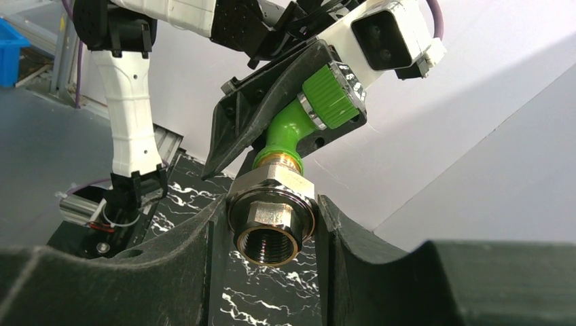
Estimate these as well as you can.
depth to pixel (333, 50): 0.214 metres
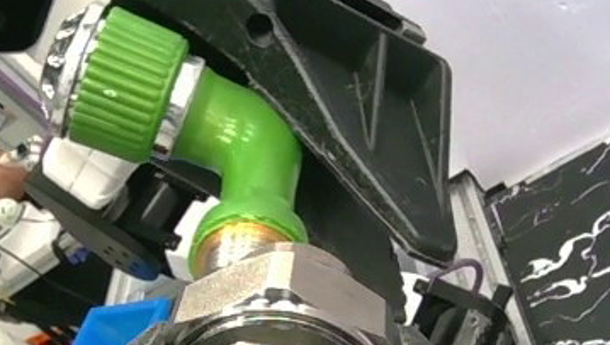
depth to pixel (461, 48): 0.751 metres
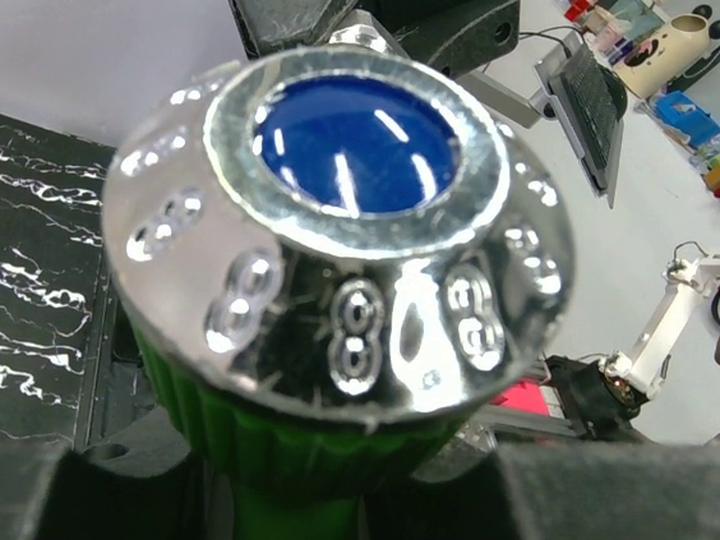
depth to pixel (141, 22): 0.671 metres
